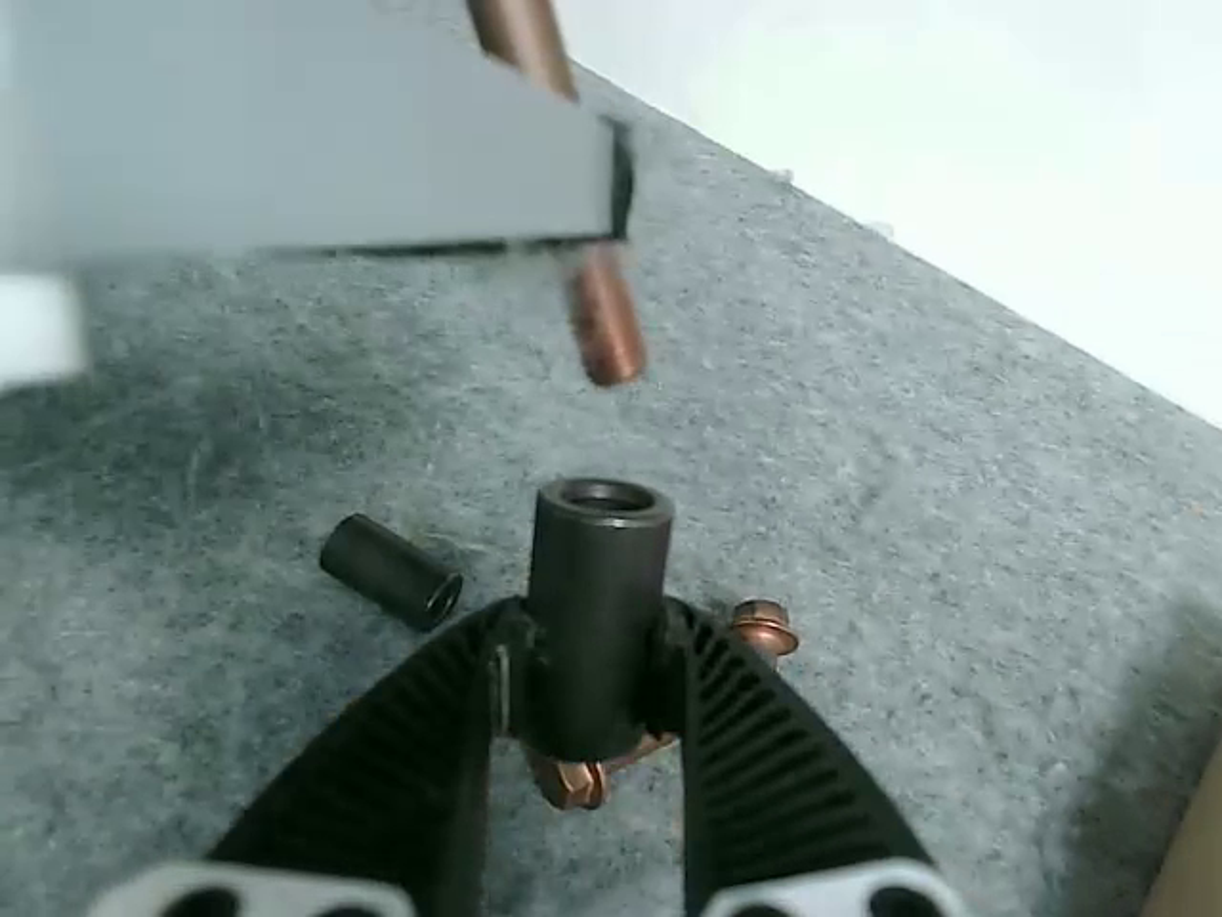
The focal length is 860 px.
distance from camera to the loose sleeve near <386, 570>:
220 mm
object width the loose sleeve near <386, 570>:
17 mm
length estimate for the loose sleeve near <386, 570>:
38 mm
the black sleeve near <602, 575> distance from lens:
115 mm
